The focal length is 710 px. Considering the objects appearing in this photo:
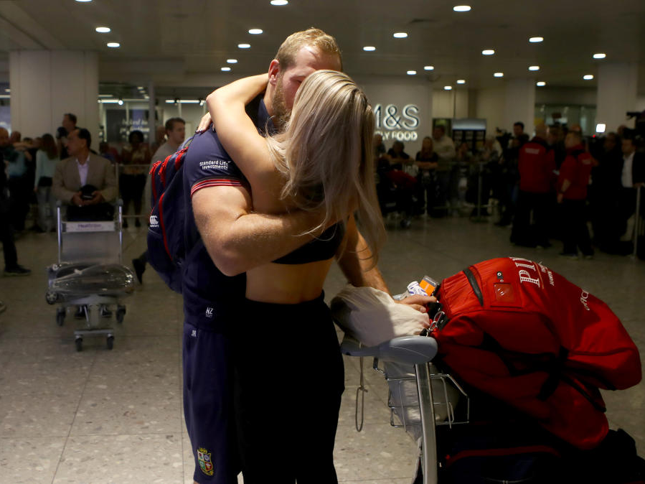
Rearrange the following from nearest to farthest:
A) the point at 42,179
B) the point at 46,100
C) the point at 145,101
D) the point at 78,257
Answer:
the point at 78,257 < the point at 42,179 < the point at 46,100 < the point at 145,101

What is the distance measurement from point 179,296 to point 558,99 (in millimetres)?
22592

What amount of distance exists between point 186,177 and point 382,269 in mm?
6434

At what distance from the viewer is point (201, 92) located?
21.4m

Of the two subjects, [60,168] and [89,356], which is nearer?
[89,356]

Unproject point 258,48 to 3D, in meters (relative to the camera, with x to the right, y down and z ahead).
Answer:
(-1.30, -3.94, 14.43)

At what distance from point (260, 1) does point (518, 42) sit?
20.4ft

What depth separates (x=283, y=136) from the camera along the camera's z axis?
5.22 ft

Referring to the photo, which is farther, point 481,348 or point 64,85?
point 64,85

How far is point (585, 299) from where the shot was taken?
207cm

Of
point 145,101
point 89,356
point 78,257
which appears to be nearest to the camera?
point 89,356

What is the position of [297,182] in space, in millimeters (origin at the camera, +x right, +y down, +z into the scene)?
(-54, -129, 1520)

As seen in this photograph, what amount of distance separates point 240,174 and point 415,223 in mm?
11644

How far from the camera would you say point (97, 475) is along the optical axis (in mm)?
3014

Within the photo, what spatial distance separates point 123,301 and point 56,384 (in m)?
2.26

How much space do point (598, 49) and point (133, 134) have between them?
31.9 feet

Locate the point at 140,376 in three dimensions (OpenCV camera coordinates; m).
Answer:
(-1.12, 0.83, 4.35)

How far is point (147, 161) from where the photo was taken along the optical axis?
45.4ft

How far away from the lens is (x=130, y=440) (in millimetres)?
3385

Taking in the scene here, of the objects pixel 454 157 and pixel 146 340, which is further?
pixel 454 157

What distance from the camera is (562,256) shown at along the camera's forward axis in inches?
359

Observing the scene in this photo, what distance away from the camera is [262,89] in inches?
72.9

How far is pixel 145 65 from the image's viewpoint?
16.7 m
